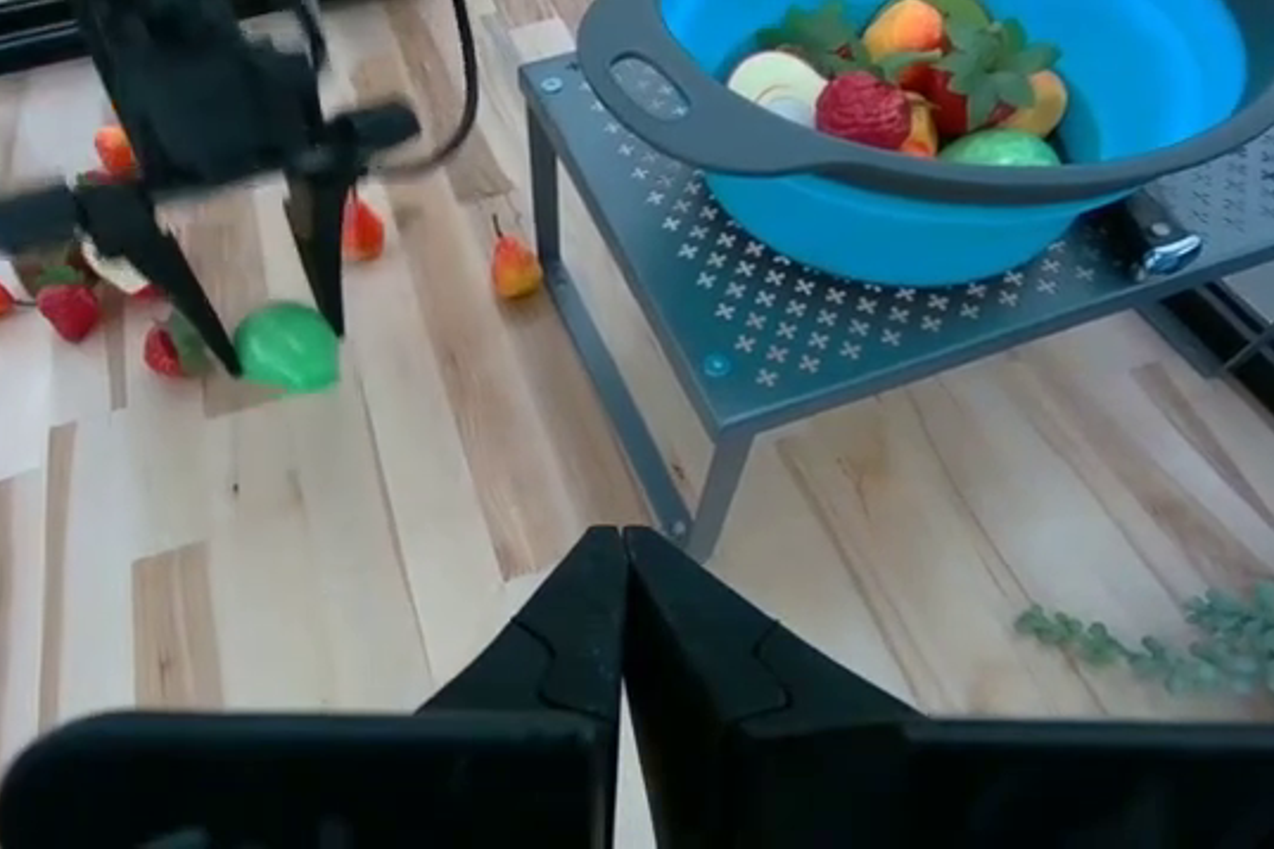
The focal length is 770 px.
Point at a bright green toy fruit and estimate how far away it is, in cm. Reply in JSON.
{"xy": [288, 340], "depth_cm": 33.3}
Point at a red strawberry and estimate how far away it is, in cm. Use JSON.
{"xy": [862, 103], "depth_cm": 25.9}
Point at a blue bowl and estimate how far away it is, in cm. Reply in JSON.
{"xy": [1182, 69], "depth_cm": 25.4}
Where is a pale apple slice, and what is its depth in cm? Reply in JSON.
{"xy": [776, 79], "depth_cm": 29.2}
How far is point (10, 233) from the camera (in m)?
0.280
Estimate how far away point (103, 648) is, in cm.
36.4
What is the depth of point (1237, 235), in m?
0.283
